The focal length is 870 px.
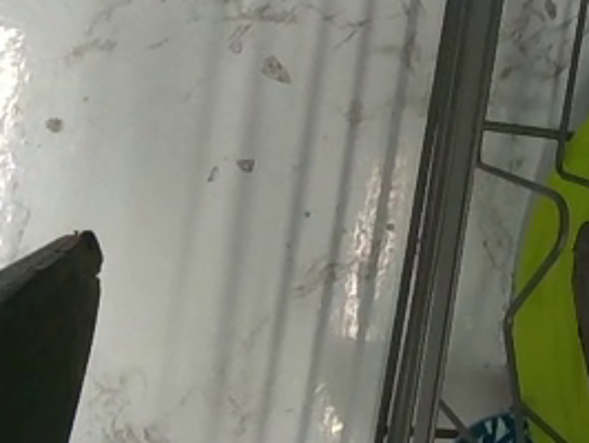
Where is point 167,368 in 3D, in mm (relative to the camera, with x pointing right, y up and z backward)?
(-44, -50, -308)

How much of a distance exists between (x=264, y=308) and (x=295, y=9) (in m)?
0.104

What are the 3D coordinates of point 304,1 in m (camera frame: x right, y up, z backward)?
(0.003, 0.075, -0.290)

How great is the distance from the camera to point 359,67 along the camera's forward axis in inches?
11.73

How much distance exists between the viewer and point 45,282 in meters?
0.127

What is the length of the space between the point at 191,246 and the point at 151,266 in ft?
0.049

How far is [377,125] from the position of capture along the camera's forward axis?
0.994ft

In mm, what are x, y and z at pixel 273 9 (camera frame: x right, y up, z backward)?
(-7, 71, -289)

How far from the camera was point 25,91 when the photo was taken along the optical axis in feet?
0.925

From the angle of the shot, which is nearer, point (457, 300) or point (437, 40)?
point (437, 40)

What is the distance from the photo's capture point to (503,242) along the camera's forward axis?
320mm

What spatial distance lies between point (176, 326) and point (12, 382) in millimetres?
191

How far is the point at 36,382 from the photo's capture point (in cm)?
12.4

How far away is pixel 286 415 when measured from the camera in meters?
0.319

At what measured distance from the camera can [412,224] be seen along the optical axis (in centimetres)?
31.3

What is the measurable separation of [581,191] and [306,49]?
0.105 meters

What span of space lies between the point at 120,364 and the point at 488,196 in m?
0.142

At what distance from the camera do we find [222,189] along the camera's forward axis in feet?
0.980

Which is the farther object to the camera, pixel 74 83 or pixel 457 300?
pixel 457 300

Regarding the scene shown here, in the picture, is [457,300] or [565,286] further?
[457,300]

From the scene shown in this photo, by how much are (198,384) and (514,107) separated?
0.491 ft
